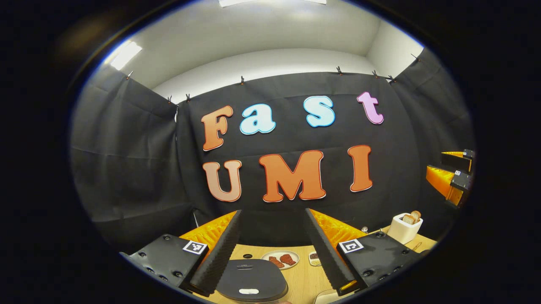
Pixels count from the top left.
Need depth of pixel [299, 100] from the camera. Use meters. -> 0.807m from the camera.
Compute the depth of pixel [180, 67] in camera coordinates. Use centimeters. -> It's 150.9cm away.
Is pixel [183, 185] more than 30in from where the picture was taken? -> Yep
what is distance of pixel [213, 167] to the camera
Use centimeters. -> I'd say 87.1cm.
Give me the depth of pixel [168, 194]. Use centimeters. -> That's 72.3cm.
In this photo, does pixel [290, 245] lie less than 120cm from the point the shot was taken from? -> Yep
